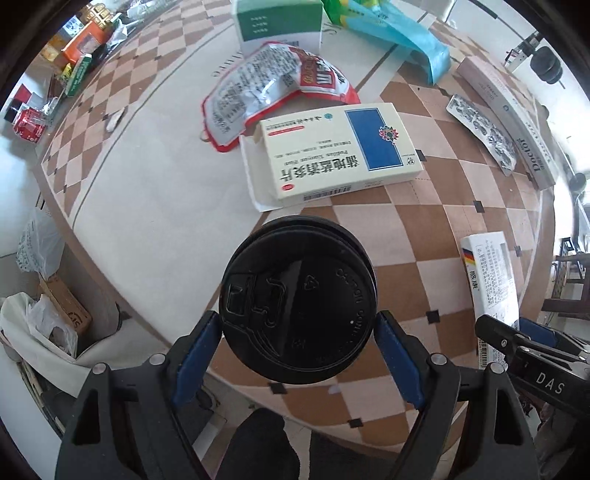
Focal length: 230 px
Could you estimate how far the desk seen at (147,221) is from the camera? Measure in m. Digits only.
0.218
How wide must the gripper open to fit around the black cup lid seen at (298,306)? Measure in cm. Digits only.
7.4
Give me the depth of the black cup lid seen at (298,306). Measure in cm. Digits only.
9.8
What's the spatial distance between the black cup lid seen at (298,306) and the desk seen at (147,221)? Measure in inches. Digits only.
8.6
